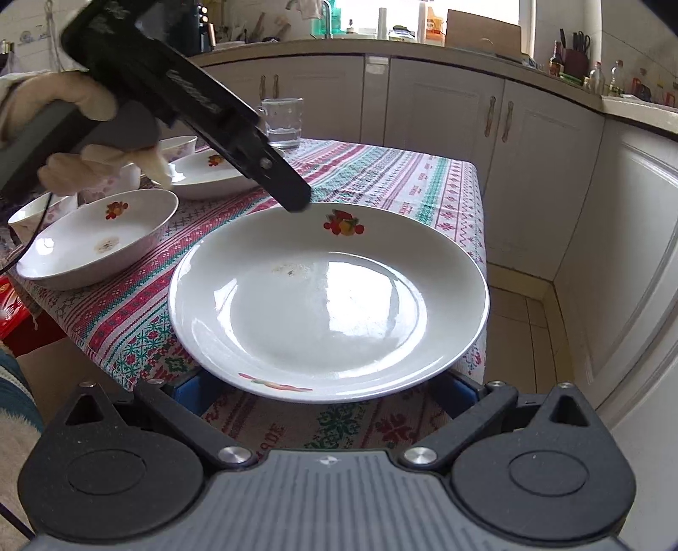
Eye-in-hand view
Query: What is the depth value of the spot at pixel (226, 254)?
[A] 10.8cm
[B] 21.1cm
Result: B
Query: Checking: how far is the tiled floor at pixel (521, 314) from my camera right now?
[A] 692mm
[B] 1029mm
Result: B
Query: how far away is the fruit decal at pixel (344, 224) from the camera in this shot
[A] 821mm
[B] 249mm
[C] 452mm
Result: B
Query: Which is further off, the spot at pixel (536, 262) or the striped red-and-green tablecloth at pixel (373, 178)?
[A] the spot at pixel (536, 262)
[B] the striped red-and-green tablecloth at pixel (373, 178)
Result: A
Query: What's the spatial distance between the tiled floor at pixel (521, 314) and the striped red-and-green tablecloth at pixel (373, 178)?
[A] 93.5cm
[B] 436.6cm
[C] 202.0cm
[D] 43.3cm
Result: A
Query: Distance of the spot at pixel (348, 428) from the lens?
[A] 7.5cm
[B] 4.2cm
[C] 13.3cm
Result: C
